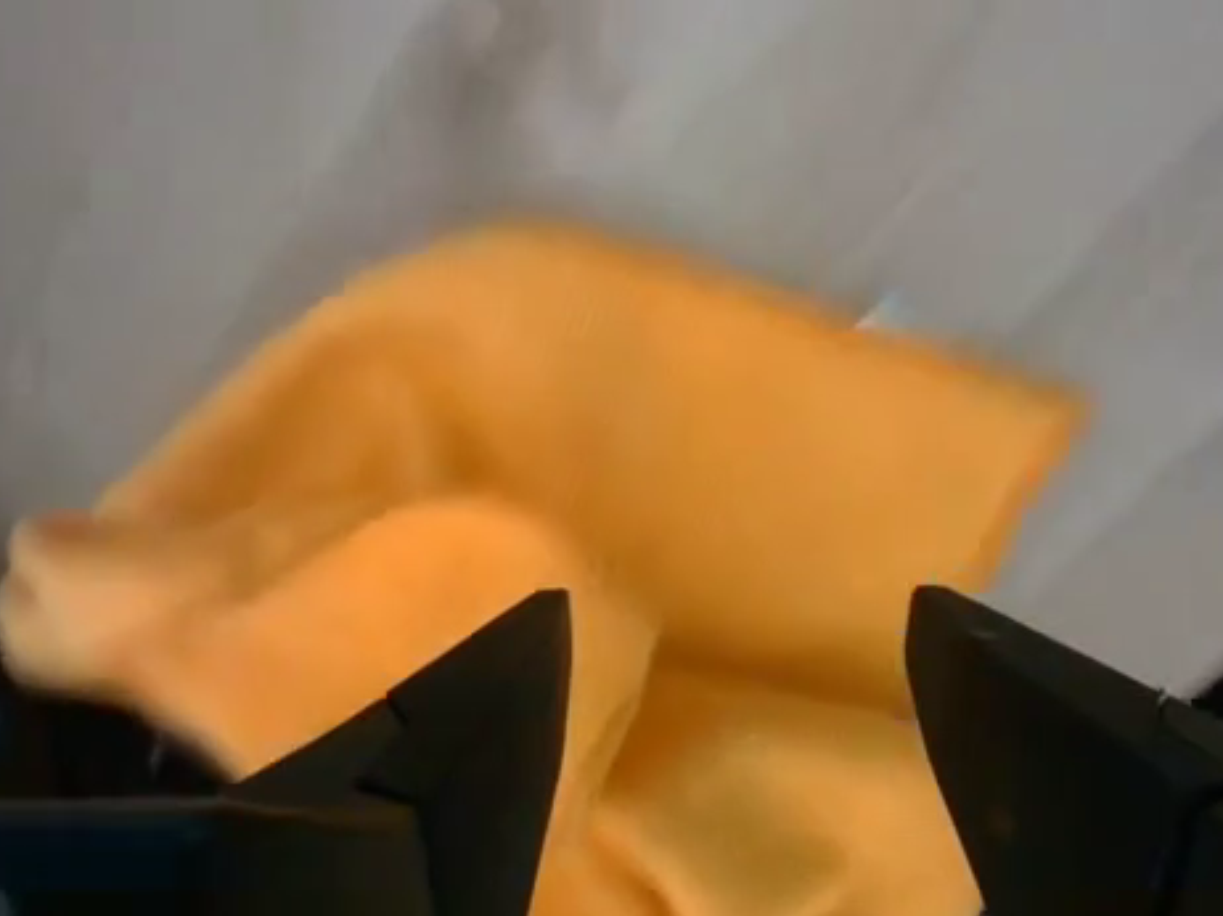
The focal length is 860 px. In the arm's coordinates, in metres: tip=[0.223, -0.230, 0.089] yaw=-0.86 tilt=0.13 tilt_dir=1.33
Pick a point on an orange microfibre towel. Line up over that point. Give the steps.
Orange microfibre towel: at (554, 414)
Spot straight below the gripper: (724, 480)
Error right in the picture ≈ -0.037 m
Error up in the picture ≈ 0.015 m
Picture right, in the arm's axes = (cos(yaw), sin(yaw)) = (cos(-0.86), sin(-0.86)) = (0.652, -0.758)
Picture up, in the arm's axes = (-sin(yaw), cos(yaw)) = (0.758, 0.652)
Move = error right · picture right + error up · picture up = -0.037 · (0.652, -0.758) + 0.015 · (0.758, 0.652) = (-0.013, 0.038) m
Goal = tip + move = (0.223, -0.230) + (-0.013, 0.038) = (0.210, -0.192) m
Length of the move = √((-0.013)² + 0.038²) = 0.040 m
Lined up to begin with (within 0.02 m)? 0.040 ≥ 0.02, so no
